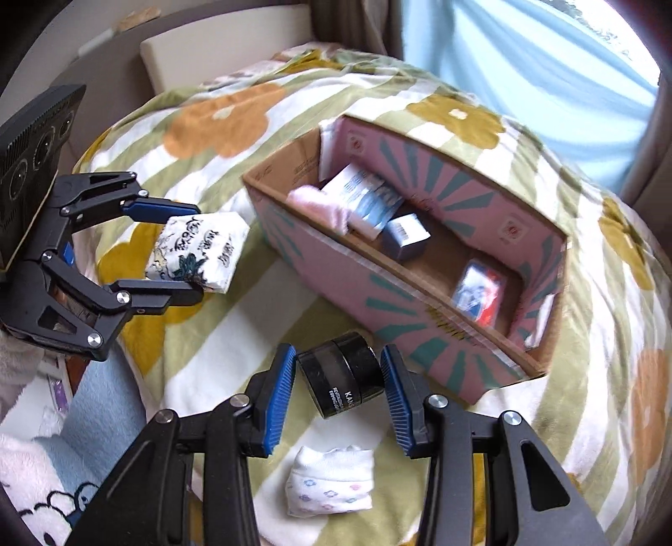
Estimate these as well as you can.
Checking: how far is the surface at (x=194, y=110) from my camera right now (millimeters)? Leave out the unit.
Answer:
416
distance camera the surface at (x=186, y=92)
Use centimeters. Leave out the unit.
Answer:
42.7
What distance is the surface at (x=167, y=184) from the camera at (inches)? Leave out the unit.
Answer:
14.7
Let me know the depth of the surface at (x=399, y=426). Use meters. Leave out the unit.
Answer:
0.080
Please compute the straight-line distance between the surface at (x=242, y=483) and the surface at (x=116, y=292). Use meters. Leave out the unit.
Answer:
0.114
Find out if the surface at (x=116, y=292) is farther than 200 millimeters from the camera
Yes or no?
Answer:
No
